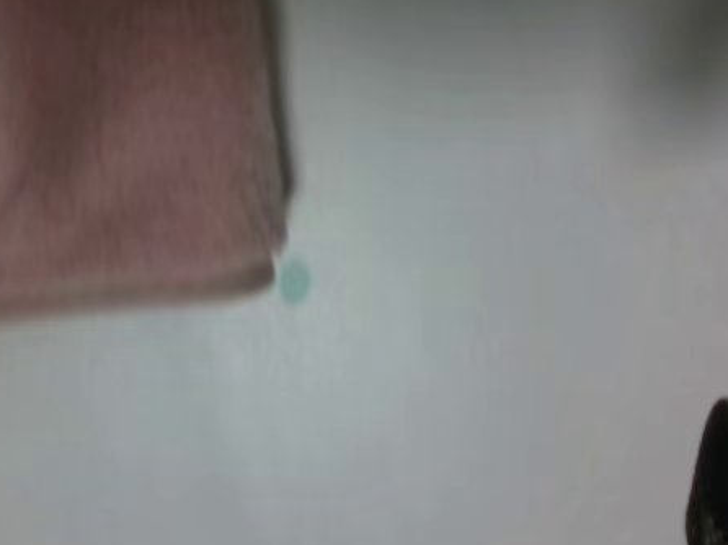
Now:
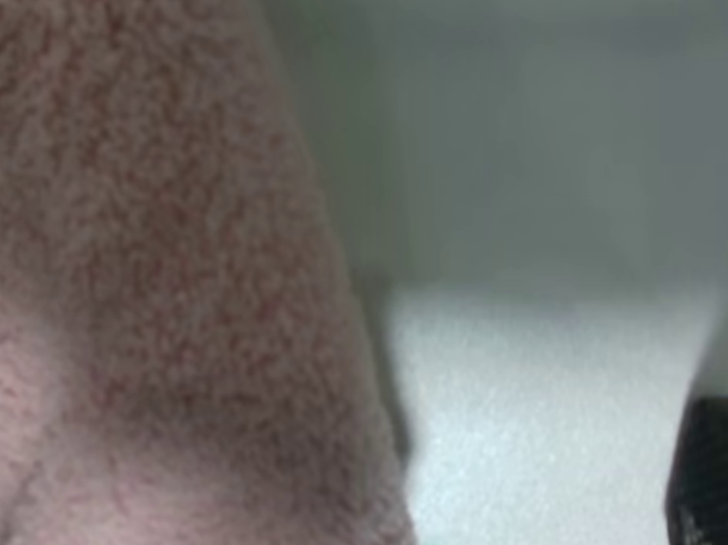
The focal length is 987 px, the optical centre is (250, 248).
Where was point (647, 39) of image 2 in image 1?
out of view
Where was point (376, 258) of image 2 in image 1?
[283, 41]
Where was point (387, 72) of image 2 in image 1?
out of view
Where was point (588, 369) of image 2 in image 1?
[415, 137]
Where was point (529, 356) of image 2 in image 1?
[378, 124]
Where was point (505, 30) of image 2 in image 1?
out of view
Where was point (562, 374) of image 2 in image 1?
[398, 139]
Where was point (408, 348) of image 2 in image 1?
[299, 110]
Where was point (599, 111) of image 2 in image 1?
out of view
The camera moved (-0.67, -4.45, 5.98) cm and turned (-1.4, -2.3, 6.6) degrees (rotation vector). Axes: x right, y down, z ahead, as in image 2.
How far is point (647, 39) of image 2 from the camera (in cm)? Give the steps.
Same point in image 1: out of view, so can't triangulate
Depth ≈ 10.8 cm
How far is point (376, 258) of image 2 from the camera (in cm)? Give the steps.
Same point in image 1: (283, 41)
Lens distortion: small
With the camera's turn undone = (283, 41) rotated by (1.4, 2.3, -6.6) degrees = (297, 11)
Parallax in y = 11 − 258 = -247 px
Pixels from centre = 11 − 248 = -237 px
Depth = (focal length × move down − pixels from centre × move ahead) / parallax = (987 × (-4.45) − (-237) × 5.98) / (-247) = (-4392.15 − (-1417.26)) / (-247) = -2974.89 / (-247) = 12.0 cm
